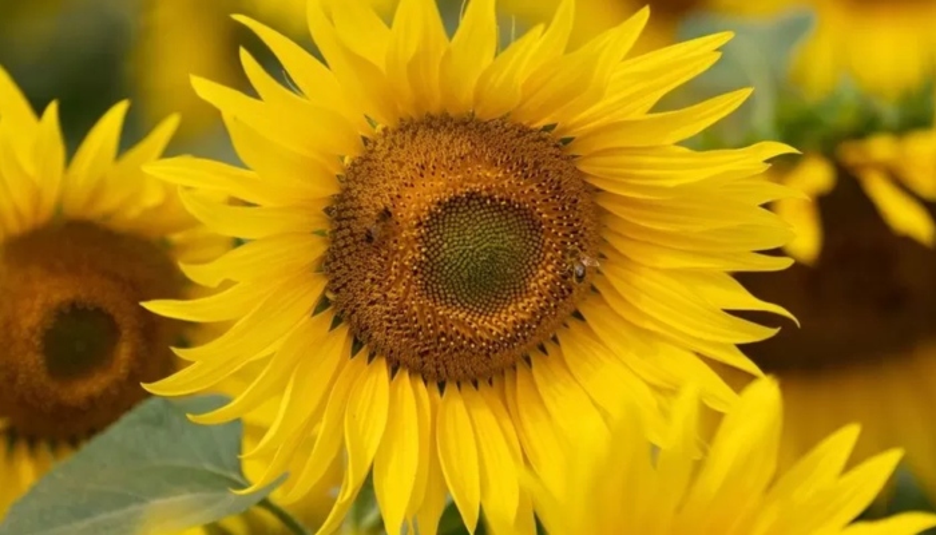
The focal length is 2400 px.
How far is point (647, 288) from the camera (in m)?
0.886
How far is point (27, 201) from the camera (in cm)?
94.0
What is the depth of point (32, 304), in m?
0.970
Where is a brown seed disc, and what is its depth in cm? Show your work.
Position in the image: (459, 245)
Edges: (344, 317), (576, 170)
Size in pixels = √((576 − 344)² + (317 − 170)²) = 275 px
True size ≈ 10.1 cm
Depth = focal length × true size ÷ size in pixels = 2400 × 10.1 ÷ 275 = 88.1 cm
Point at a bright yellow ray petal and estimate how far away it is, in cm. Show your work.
Position in the image: (659, 126)
Edges: (570, 150), (749, 95)
Size in pixels = √((749 − 570)² + (150 − 95)²) = 187 px
True size ≈ 6.7 cm
Depth = focal length × true size ÷ size in pixels = 2400 × 6.7 ÷ 187 = 86.0 cm
